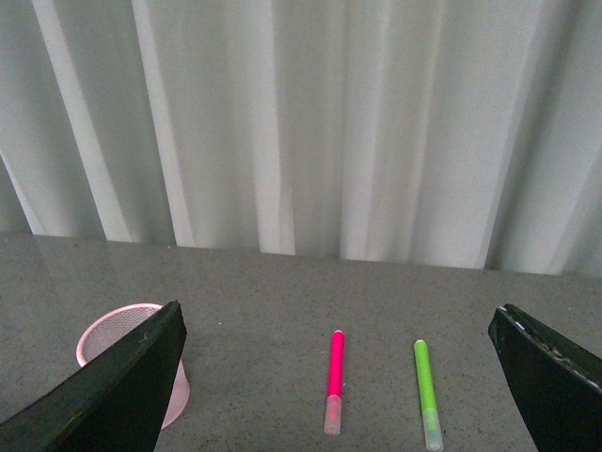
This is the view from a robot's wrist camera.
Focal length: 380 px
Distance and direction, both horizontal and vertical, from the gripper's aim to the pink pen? 0.034 m right and 0.276 m down
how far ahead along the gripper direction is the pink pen 0.245 m
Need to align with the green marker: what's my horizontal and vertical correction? 0.121 m right and 0.274 m down
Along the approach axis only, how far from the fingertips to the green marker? 0.154 m
